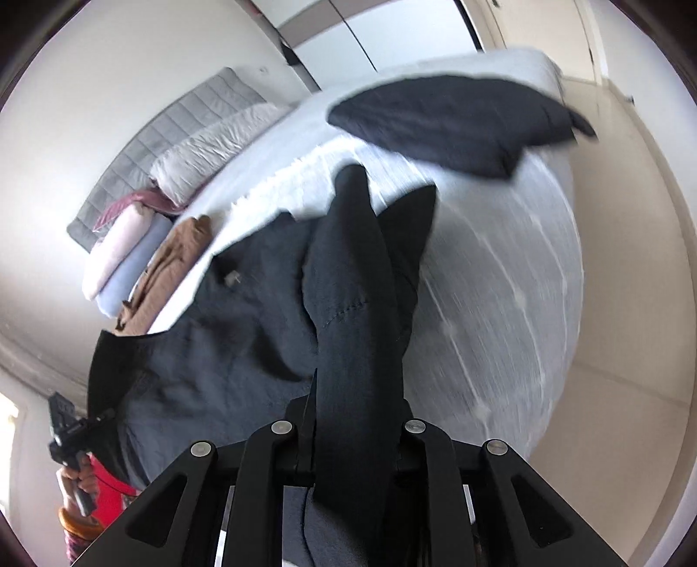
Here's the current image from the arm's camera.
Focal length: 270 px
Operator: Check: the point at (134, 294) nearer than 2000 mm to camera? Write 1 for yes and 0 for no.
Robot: 1
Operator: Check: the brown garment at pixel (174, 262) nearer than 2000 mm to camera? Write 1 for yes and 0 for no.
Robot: 1
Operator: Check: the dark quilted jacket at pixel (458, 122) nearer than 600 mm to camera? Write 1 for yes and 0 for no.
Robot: 1
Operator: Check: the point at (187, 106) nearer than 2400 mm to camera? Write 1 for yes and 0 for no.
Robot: 1
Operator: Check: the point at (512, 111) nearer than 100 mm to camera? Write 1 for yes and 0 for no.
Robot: 0
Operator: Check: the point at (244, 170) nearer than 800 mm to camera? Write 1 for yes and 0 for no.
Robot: 0
